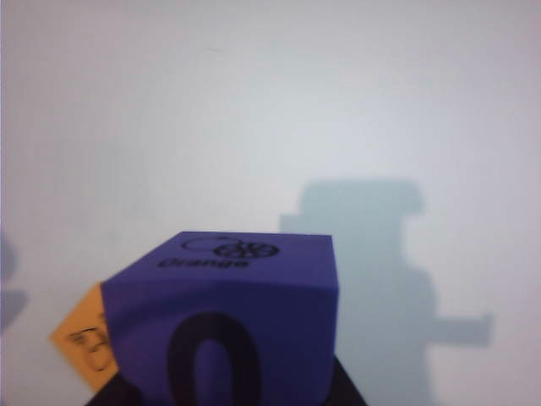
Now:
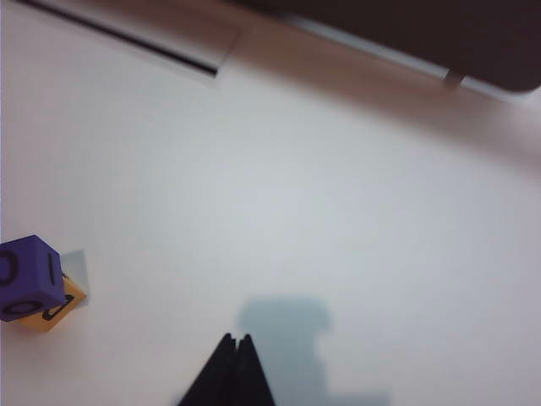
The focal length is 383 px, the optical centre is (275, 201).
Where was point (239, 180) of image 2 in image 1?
[363, 121]
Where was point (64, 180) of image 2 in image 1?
[117, 157]
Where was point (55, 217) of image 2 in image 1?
[114, 212]
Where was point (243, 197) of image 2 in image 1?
[374, 149]
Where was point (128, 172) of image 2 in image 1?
[198, 133]
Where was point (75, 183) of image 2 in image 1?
[131, 158]
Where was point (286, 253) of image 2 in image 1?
[459, 235]
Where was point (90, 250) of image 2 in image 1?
hidden
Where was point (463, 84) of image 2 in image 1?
out of view
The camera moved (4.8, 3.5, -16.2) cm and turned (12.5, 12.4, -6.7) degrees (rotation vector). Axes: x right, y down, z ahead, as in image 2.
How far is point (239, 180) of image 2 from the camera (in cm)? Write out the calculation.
Match in image 1: (363, 121)
Lens distortion: small
With the camera's turn undone = (363, 121) rotated by (-12.5, -12.4, 6.7) degrees = (281, 212)
Parallax in x = 281 − 239 = 42 px
Pixels from centre = 281 − 275 = 6 px
Depth = (focal length × move right − pixels from centre × move ahead) / parallax = (383 × 4.8 − 6 × (-16.2)) / 42 = (1838.4 − (-97.2)) / 42 = 1935.6 / 42 = 46.1 cm
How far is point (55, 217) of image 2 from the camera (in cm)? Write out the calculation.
Match in image 1: (114, 212)
Lens distortion: small
With the camera's turn undone = (114, 212) rotated by (-12.5, -12.4, 6.7) degrees = (-7, 277)
Parallax in x = -7 − 55 = -62 px
Pixels from centre = -7 − 275 = -282 px
Depth = (focal length × move right − pixels from centre × move ahead) / parallax = (383 × 4.8 − (-282) × (-16.2)) / (-62) = (1838.4 − 4568.4) / (-62) = -2730 / (-62) = 44.0 cm
